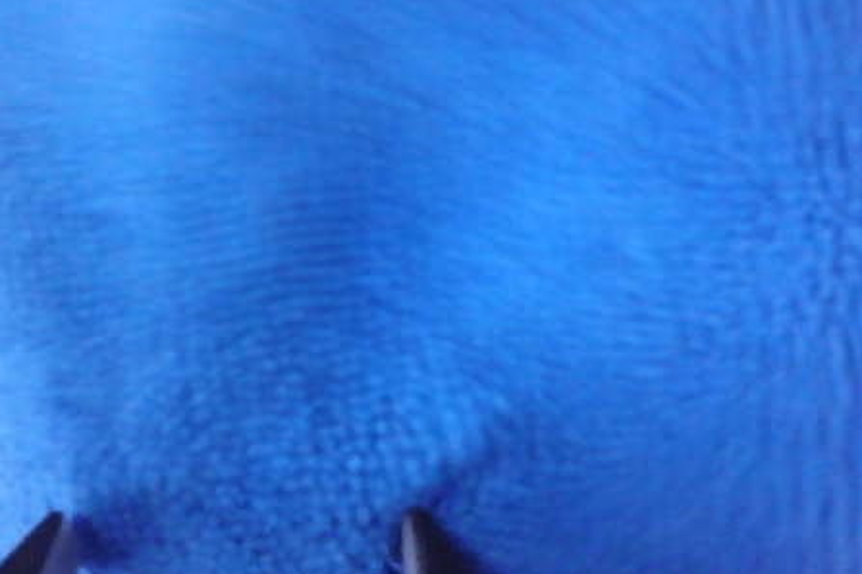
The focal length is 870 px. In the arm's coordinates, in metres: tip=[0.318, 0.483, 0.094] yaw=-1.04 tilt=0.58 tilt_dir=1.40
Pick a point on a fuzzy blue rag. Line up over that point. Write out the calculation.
Fuzzy blue rag: at (323, 193)
Spot straight below the gripper: (298, 465)
Gap right in the image ≈ 0.000 m
Gap up in the image ≈ 0.033 m
Image right, in the arm's axes = (cos(yaw), sin(yaw)) = (cos(-1.04), sin(-1.04)) = (0.506, -0.862)
Image up, in the arm's axes = (-sin(yaw), cos(yaw)) = (0.862, 0.506)
Move = gap right · image right + gap up · image up = 0.000 · (0.506, -0.862) + 0.033 · (0.862, 0.506) = (0.028, 0.017) m
New position = tip + move = (0.318, 0.483) + (0.028, 0.017) = (0.346, 0.500) m
Length of the move = √(0.028² + 0.017²) = 0.033 m
Lined up before moving (within 0.02 m)? 0.033 ≥ 0.02, so no
